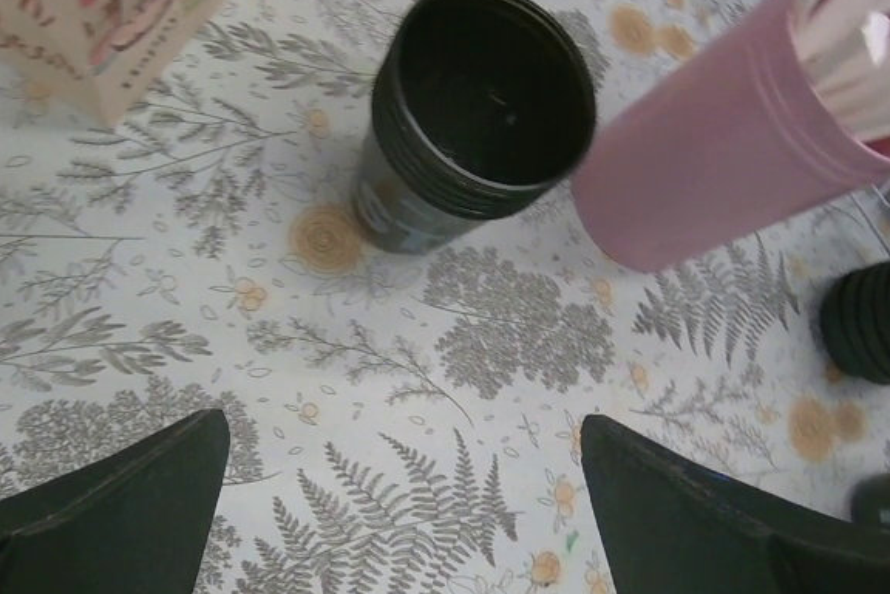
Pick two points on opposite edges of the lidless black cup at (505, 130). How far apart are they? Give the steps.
True span ~ 8.9 cm
Endpoints: (371, 105), (587, 146)
Apparent span = sqrt((587 - 371)**2 + (146 - 105)**2) = 220 px
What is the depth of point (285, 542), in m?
0.298
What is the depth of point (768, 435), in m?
0.416
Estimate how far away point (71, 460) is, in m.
0.273
